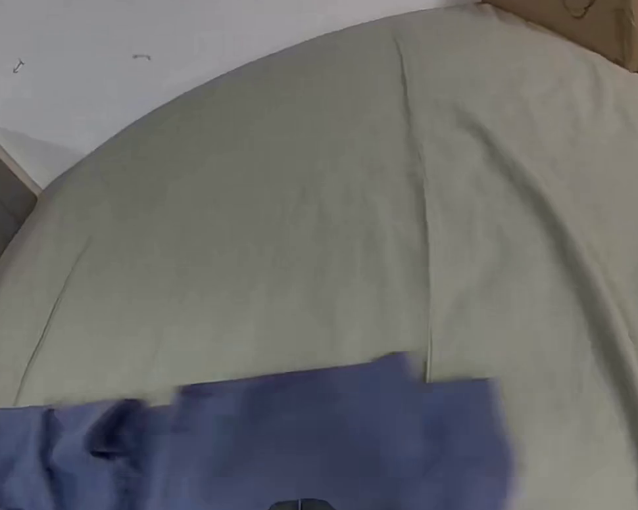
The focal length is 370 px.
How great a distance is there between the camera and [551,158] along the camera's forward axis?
31.5cm

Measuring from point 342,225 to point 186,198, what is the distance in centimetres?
25.2

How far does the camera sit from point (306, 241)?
13.17 inches

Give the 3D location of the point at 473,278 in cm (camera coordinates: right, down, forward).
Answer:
(10.8, 1.3, 25.1)

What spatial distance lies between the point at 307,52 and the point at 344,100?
0.39m

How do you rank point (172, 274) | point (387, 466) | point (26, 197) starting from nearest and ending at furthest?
point (387, 466)
point (172, 274)
point (26, 197)

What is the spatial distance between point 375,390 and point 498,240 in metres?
0.15

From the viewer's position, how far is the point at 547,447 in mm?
161

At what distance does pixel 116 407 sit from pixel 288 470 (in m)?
0.18

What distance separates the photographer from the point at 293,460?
0.20 meters

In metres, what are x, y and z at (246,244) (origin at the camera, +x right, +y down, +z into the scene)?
(-0.069, -0.012, 0.362)

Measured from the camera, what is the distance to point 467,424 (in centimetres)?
18.1

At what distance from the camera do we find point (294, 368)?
0.806 feet

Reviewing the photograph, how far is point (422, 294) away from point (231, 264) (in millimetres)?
182

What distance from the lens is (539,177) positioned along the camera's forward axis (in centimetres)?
30.1

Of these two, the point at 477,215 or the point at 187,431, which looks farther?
the point at 477,215

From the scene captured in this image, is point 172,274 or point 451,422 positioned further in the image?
point 172,274

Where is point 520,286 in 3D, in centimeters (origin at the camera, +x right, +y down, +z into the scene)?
(13.8, 1.5, 23.5)

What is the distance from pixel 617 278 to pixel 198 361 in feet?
1.06

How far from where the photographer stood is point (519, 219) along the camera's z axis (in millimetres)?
276

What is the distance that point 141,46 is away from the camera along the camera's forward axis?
2.931 ft

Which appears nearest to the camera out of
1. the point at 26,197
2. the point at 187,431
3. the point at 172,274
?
the point at 187,431

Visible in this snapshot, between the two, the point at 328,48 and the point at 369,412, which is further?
the point at 328,48
